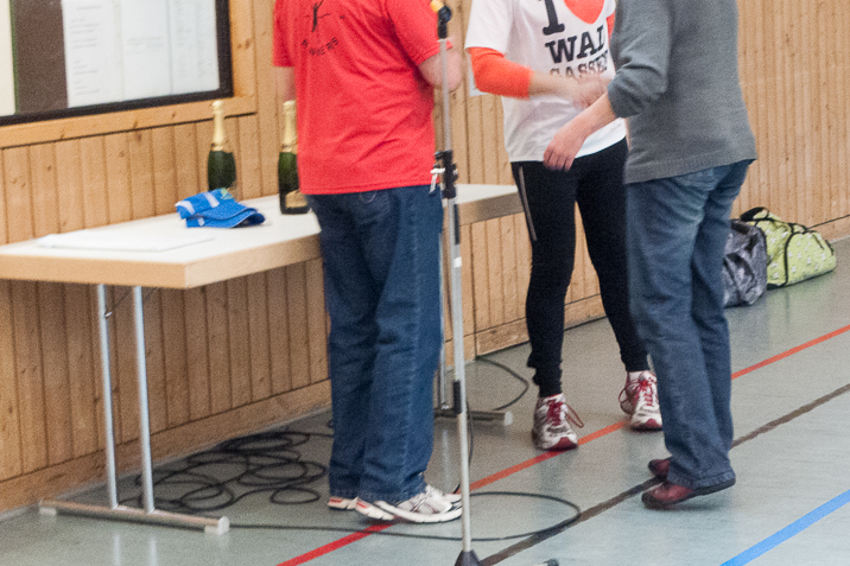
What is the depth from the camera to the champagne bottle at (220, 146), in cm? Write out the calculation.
Edge pixels: (221, 100), (221, 188)
Real span across the line of sight ≈ 24.4 cm
Span in pixels = 188 − 100 = 88 px
Focal length ≈ 1590 px
Distance from the camera = focal length × real span / span in pixels = 1590 × 24.4 / 88 = 440.9 cm
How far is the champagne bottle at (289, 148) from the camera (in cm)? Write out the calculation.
Edge pixels: (285, 101), (298, 214)
Real span across the line of sight ≈ 31.0 cm
Span in pixels = √((298 − 285)² + (214 − 101)²) = 114 px
Distance from the camera = focal length × real span / span in pixels = 1590 × 31.0 / 114 = 432.4 cm
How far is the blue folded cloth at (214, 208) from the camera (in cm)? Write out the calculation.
Edge pixels: (175, 206), (264, 220)
Real span across the line of sight ≈ 23.5 cm
Span in pixels = √((264 − 175)² + (220 − 206)²) = 90 px
Distance from the camera = focal length × real span / span in pixels = 1590 × 23.5 / 90 = 415.2 cm
